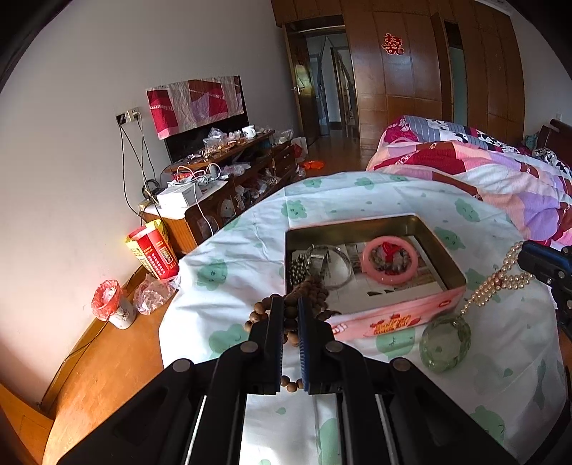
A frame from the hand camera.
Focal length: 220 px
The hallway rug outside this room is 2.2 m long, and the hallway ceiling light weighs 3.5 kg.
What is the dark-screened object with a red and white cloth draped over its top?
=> A television
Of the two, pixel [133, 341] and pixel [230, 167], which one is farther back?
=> Pixel [230, 167]
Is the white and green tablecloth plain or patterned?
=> Patterned
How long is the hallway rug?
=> 2.2 m
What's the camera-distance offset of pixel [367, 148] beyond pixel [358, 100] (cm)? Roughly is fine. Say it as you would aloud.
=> Thirty-seven centimetres
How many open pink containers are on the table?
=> One
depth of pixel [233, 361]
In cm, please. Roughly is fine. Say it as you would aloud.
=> Seven centimetres
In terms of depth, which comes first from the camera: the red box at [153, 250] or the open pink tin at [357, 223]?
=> The open pink tin
